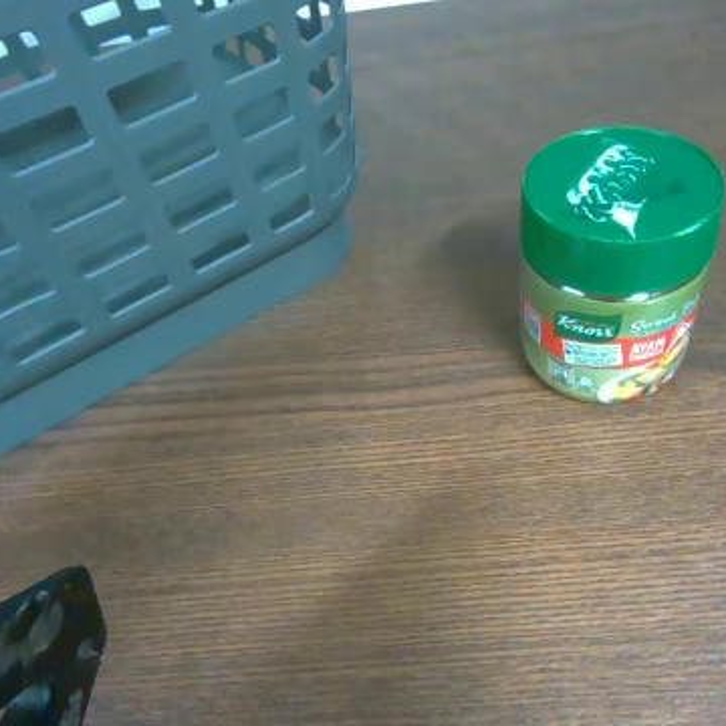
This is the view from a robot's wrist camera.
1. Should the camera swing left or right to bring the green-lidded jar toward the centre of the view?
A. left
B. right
B
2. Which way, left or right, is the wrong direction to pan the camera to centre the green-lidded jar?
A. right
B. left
B
